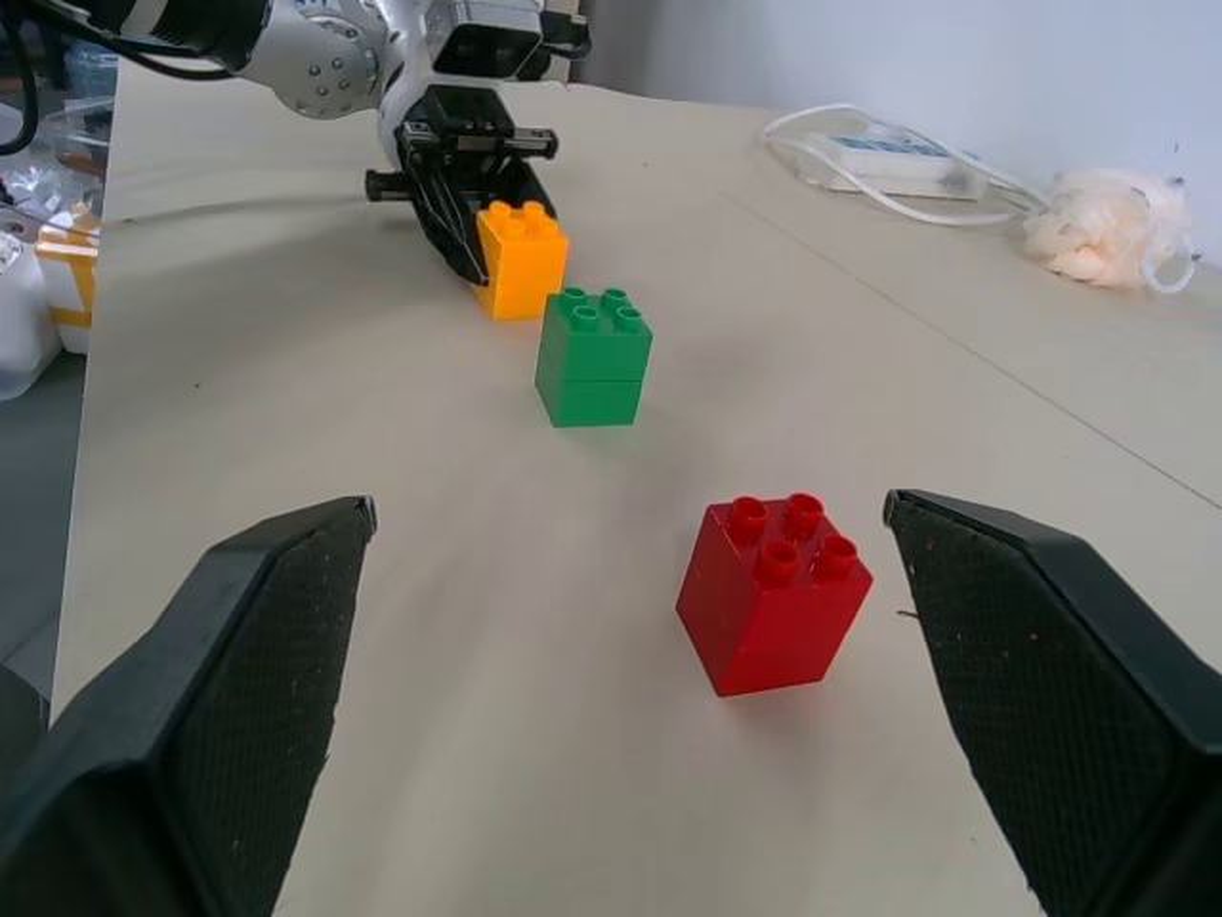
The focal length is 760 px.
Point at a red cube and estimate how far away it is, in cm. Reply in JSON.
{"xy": [774, 591], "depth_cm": 16.7}
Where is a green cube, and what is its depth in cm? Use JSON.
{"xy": [596, 339], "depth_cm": 25.7}
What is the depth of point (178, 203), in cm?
37.2
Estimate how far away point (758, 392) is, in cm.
31.4
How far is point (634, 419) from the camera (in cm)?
28.3
